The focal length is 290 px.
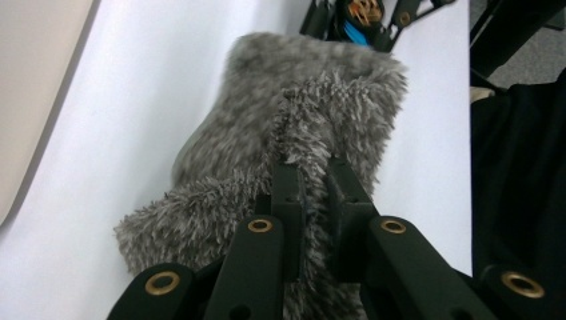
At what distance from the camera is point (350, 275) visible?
0.256 ft

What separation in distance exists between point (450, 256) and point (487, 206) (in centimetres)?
10.4

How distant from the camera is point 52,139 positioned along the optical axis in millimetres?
184

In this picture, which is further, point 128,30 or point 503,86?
point 503,86

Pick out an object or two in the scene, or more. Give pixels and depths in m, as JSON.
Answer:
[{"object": "grey fluffy cloth", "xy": [294, 114], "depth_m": 0.101}, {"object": "white table cover", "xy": [134, 134], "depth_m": 0.189}]

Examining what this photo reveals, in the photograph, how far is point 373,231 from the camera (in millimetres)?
69

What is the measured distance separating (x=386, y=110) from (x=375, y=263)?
54 millimetres

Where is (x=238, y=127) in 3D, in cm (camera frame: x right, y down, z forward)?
(-1.7, -1.2, 11.2)

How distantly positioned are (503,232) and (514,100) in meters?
0.154

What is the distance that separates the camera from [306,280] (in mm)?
85

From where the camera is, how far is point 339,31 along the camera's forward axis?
0.156 metres

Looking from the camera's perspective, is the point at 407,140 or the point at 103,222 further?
the point at 407,140

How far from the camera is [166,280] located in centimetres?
5.8

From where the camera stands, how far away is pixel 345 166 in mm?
92

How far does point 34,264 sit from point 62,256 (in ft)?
0.049

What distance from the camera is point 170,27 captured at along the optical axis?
0.211m

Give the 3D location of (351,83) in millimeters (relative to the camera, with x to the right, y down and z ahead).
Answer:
(24, -27, 101)
